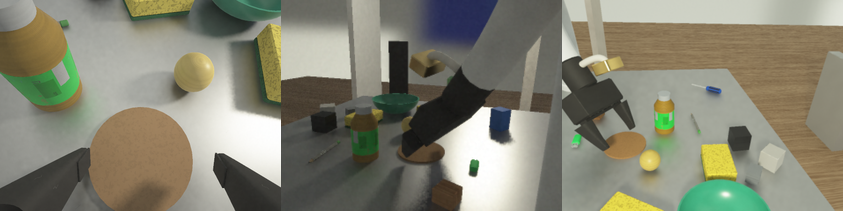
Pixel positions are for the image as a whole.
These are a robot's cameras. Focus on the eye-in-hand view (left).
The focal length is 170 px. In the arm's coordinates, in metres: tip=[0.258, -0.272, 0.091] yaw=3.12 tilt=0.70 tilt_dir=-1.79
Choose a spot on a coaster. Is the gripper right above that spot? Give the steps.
Coaster: at (140, 161)
Going straight down, the gripper lands at: (148, 161)
Error right in the picture ≈ -0.007 m
Error up in the picture ≈ 0.000 m
Picture right, in the arm's axes = (cos(yaw), sin(yaw)) = (cos(3.12), sin(3.12)) = (-1.000, 0.022)
Picture up, in the arm's axes = (-sin(yaw), cos(yaw)) = (-0.022, -1.000)
Move = error right × picture right + error up × picture up = -0.007 × (-1.000, 0.022) + 0.000 × (-0.022, -1.000) = (0.007, 0.000) m
New position = tip + move = (0.258, -0.272) + (0.007, 0.000) = (0.265, -0.272) m
Length of the move = √(0.007² + 0.000²) = 0.007 m
Lined up (within 0.02 m)? 0.007 < 0.02, so yes
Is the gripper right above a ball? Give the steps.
Ball: at (194, 72)
Going straight down, the gripper lands at: (148, 161)
Error right in the picture ≈ 0.036 m
Error up in the picture ≈ 0.081 m
Picture right, in the arm's axes = (cos(yaw), sin(yaw)) = (cos(3.12), sin(3.12)) = (-1.000, 0.022)
Picture up, in the arm's axes = (-sin(yaw), cos(yaw)) = (-0.022, -1.000)
Move = error right × picture right + error up × picture up = 0.036 × (-1.000, 0.022) + 0.081 × (-0.022, -1.000) = (-0.038, -0.080) m
New position = tip + move = (0.258, -0.272) + (-0.038, -0.080) = (0.220, -0.352) m
Length of the move = √((-0.038)² + (-0.080)²) = 0.089 m
Lined up (within 0.02 m)? 0.089 ≥ 0.02, so no
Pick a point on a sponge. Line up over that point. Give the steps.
Sponge: at (157, 1)
Going straight down, the gripper lands at: (148, 161)
Error right in the picture ≈ -0.001 m
Error up in the picture ≈ 0.193 m
Picture right, in the arm's axes = (cos(yaw), sin(yaw)) = (cos(3.12), sin(3.12)) = (-1.000, 0.022)
Picture up, in the arm's axes = (-sin(yaw), cos(yaw)) = (-0.022, -1.000)
Move = error right × picture right + error up × picture up = -0.001 × (-1.000, 0.022) + 0.193 × (-0.022, -1.000) = (-0.003, -0.193) m
New position = tip + move = (0.258, -0.272) + (-0.003, -0.193) = (0.255, -0.465) m
Length of the move = √((-0.003)² + (-0.193)²) = 0.193 m
Lined up already (within 0.02 m)? 0.193 ≥ 0.02, so no
